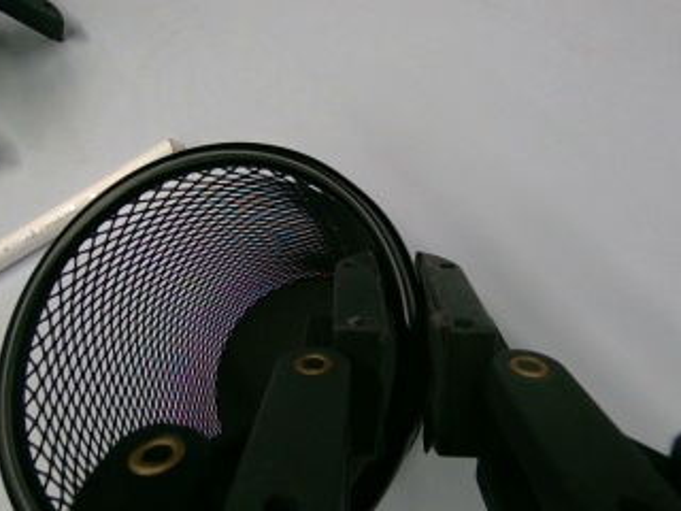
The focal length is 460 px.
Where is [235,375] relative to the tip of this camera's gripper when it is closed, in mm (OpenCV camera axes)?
(-53, 42, 73)

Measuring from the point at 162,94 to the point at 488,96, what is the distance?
17.9 centimetres

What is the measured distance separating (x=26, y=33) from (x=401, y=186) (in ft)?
0.931

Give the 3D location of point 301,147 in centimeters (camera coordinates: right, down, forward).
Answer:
(-2.0, -5.4, 23.3)

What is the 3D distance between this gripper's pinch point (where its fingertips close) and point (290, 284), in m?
0.090

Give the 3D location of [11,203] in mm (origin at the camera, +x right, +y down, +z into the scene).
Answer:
(-179, -28, 253)

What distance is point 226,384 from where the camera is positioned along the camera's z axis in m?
0.185

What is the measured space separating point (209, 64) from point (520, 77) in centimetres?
17.1

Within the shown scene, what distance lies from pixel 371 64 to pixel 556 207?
123 millimetres

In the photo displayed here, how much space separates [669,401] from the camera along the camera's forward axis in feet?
0.533

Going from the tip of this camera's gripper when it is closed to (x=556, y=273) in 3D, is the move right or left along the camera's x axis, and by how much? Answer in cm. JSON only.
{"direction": "right", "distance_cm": 7.8}

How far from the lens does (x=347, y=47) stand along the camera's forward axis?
10.07 inches

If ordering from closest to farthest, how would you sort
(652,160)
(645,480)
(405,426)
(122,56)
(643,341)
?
1. (645,480)
2. (405,426)
3. (643,341)
4. (652,160)
5. (122,56)

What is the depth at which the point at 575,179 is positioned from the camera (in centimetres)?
20.2

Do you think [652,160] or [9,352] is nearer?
[9,352]

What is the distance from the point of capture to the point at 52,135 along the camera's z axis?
0.269 metres

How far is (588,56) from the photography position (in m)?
0.227

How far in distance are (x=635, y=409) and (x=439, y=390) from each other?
0.128 metres

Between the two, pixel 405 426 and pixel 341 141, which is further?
pixel 341 141

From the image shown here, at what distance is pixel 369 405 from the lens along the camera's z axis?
0.077 meters

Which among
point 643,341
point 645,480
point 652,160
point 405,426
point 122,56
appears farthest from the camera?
point 122,56

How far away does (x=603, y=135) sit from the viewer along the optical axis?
0.209 meters

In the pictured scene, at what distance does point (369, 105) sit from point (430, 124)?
3.4cm

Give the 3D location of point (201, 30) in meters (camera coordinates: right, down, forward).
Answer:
(-0.085, -0.137, 0.281)

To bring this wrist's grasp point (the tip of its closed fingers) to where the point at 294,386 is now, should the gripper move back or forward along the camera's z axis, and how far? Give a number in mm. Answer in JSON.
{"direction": "back", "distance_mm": 46}

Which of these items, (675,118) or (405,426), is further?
(675,118)

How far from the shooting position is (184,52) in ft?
0.905
